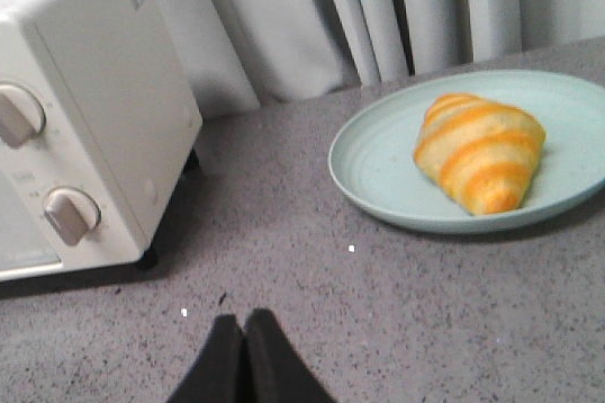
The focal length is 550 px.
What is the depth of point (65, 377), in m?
0.355
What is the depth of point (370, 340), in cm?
30.6
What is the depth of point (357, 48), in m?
0.556
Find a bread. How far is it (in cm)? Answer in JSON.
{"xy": [478, 148], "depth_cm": 35.0}
